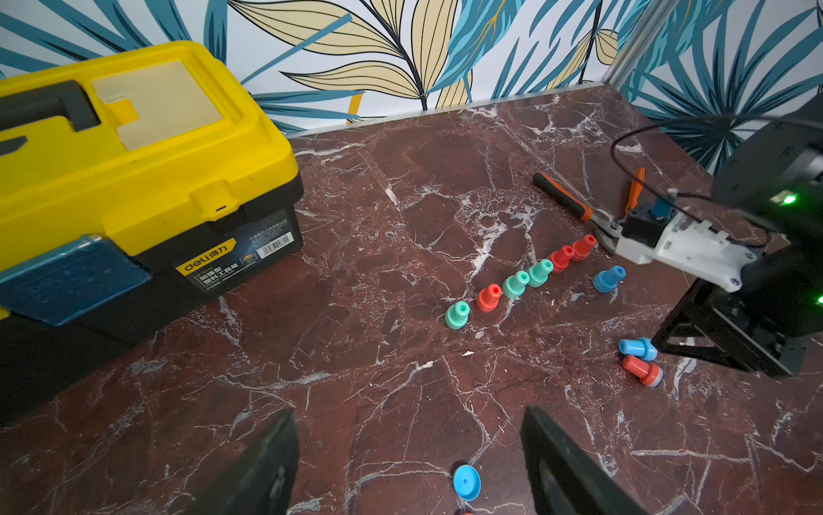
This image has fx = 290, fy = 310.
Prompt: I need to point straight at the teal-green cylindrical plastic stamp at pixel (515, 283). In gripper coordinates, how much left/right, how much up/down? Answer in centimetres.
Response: right by 13.4, down by 10.7

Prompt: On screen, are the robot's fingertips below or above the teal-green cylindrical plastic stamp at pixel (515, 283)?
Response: below

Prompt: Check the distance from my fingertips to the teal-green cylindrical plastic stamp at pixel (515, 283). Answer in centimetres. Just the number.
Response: 30.5

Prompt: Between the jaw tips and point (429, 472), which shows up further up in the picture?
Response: the jaw tips

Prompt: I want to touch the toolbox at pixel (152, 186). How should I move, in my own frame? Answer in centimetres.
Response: left by 18.7, up by 3.6, forward by 14.5

